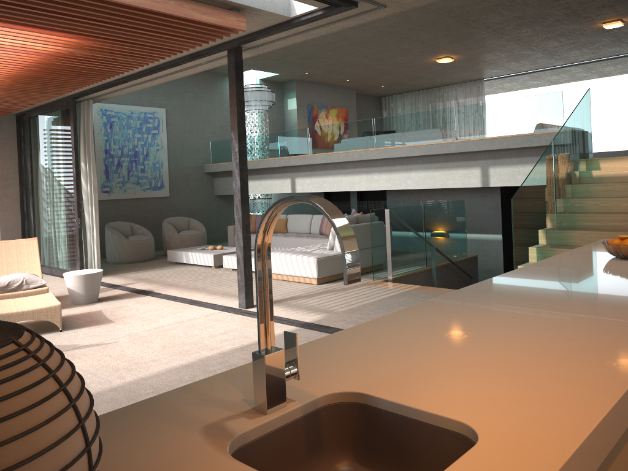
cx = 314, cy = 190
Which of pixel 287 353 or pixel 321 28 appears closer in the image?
pixel 287 353

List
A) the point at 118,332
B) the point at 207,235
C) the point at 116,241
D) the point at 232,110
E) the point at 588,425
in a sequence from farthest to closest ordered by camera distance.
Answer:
the point at 207,235
the point at 116,241
the point at 232,110
the point at 118,332
the point at 588,425

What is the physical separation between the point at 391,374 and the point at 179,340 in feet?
13.4

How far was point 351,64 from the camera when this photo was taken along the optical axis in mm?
13488

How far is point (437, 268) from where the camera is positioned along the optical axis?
8506mm

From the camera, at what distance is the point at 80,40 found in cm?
499

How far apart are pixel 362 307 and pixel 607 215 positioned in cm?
309

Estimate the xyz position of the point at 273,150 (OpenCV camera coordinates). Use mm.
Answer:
(-885, -869, 11936)

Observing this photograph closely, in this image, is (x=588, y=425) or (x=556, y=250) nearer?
(x=588, y=425)

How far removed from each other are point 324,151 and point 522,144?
4.12 metres

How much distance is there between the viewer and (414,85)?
16.9m

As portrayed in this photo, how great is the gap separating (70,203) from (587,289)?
330 inches

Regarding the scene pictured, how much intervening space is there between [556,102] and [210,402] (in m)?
7.81

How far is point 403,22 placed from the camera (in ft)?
33.2

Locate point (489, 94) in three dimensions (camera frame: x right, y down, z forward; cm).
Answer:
(623, -341, 1928)

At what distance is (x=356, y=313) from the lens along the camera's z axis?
566 centimetres

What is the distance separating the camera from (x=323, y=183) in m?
11.1

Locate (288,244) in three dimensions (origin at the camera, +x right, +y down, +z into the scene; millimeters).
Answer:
(-474, 1014, 10102)

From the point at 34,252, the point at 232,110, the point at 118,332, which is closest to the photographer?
the point at 118,332

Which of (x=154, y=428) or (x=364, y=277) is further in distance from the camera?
(x=364, y=277)

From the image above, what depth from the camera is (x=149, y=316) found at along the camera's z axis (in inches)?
237

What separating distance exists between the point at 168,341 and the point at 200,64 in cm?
352

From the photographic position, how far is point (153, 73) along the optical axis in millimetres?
7087
